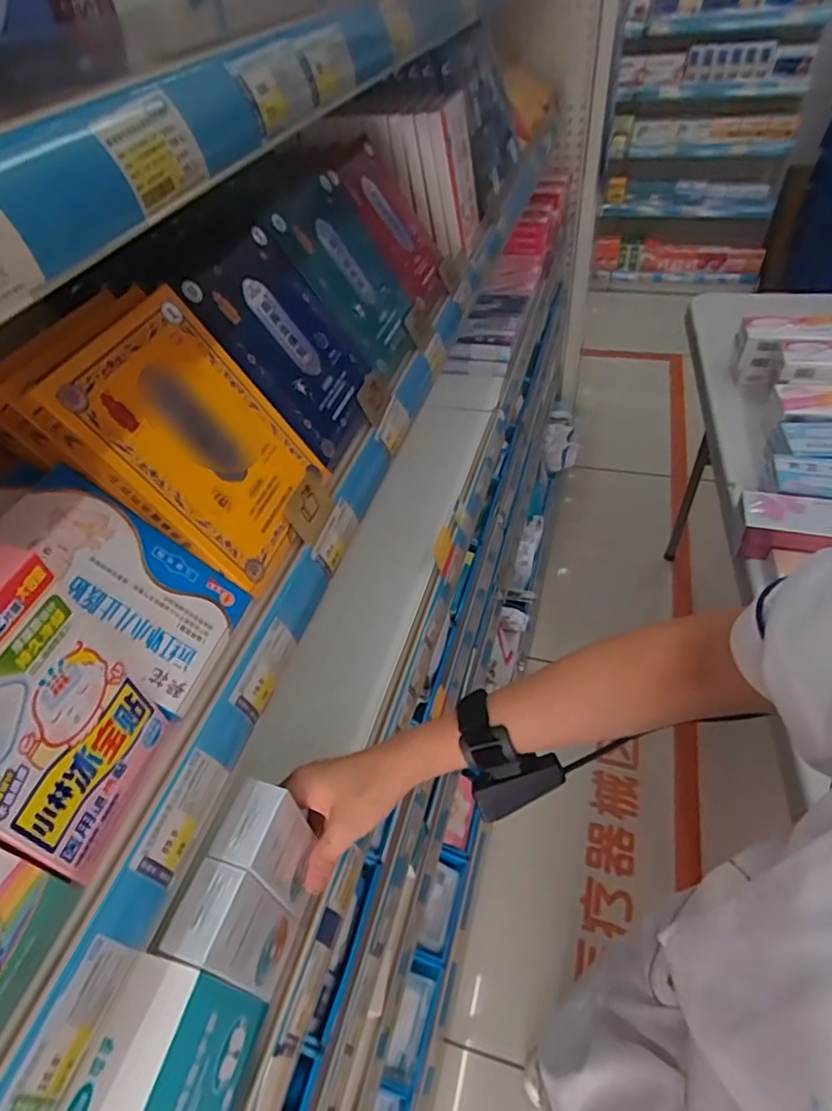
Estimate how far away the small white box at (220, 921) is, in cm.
39.4
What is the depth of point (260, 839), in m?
0.400
